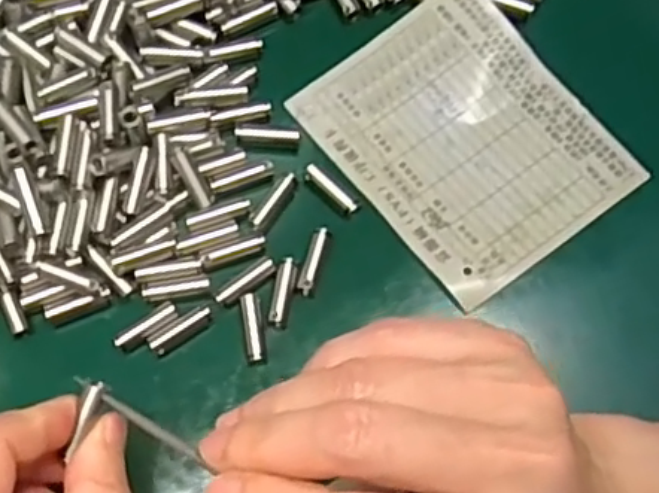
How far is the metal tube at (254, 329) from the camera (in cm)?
29.9
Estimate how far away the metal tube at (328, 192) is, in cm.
31.4
